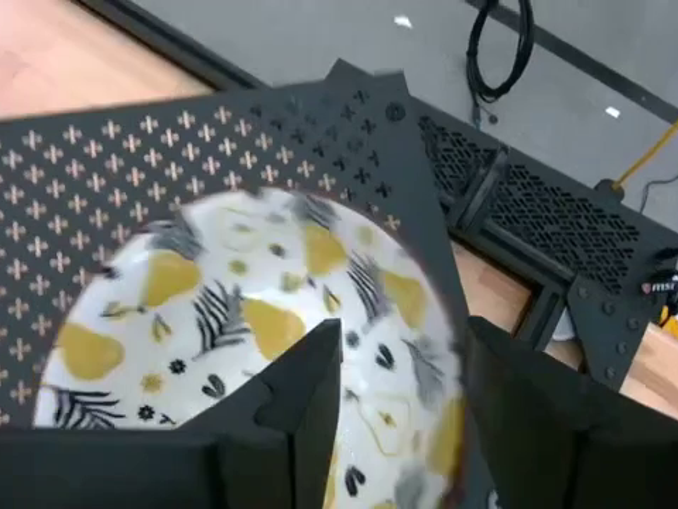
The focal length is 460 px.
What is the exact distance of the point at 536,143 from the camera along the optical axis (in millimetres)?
1368

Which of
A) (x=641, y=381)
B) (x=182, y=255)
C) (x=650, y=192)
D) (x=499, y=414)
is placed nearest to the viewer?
(x=499, y=414)

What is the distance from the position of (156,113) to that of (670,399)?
38.9 cm

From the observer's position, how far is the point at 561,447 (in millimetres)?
63

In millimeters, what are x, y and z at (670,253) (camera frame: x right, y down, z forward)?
(495, -1, 662)

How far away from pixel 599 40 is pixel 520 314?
5.156 feet

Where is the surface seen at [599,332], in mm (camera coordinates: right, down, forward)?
(184, 55, 314)

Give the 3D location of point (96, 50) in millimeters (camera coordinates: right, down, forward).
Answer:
(-197, -166, 377)

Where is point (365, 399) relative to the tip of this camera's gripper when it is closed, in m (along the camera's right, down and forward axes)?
(-0.002, 0.044, 0.092)

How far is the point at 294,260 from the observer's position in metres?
0.209

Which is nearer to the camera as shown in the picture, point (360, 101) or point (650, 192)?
point (360, 101)

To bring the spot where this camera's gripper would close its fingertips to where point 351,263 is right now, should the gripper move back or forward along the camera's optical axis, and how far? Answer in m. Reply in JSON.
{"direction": "forward", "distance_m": 0.101}

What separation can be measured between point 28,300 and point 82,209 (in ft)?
0.138

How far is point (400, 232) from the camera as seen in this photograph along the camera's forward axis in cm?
21.1

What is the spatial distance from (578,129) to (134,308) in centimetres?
151.9

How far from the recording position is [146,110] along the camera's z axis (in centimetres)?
21.0

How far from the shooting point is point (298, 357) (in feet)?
0.269

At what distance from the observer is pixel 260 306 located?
0.204 m

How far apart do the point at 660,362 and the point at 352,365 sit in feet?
0.893

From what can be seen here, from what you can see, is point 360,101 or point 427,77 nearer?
point 360,101

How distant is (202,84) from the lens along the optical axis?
0.377m

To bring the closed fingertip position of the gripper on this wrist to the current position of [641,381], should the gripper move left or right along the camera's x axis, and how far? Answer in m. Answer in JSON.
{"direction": "right", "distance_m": 0.211}

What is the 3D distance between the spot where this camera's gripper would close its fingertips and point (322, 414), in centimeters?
3.6

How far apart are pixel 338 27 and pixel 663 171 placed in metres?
1.103

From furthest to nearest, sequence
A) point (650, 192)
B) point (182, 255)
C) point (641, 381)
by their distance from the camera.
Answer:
point (650, 192) → point (641, 381) → point (182, 255)

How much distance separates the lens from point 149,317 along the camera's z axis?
196 millimetres

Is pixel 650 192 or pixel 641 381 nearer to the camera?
pixel 641 381
